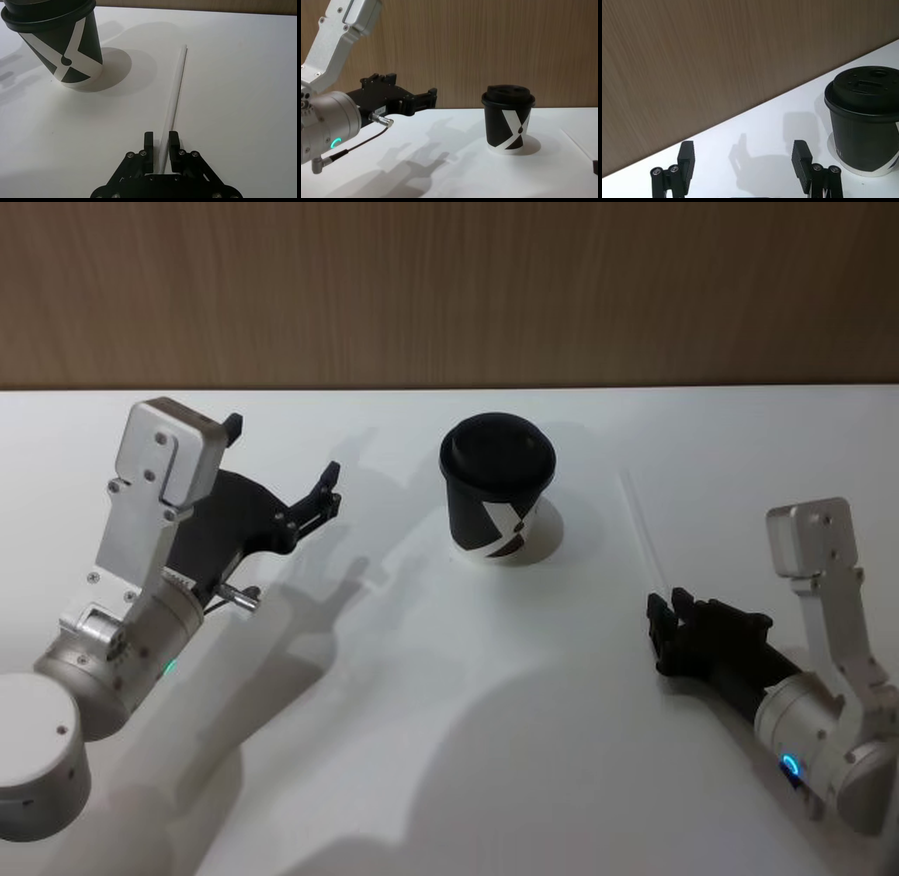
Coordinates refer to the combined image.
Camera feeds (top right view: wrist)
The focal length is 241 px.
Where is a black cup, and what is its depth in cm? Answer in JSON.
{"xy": [872, 119], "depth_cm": 21.6}
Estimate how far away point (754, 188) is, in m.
0.290
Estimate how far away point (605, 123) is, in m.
0.340
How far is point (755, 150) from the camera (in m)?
0.348
